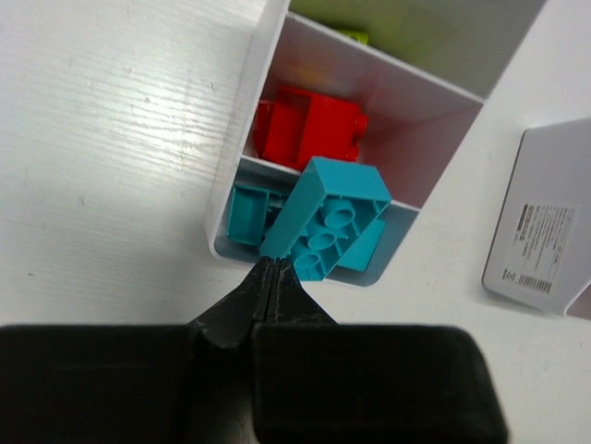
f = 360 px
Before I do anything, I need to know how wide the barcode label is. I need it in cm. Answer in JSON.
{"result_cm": 4.1}
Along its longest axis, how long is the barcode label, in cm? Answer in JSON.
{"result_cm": 6.8}
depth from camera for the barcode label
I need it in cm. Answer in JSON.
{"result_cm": 27.1}
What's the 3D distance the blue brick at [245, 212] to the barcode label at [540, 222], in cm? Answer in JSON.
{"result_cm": 22.5}
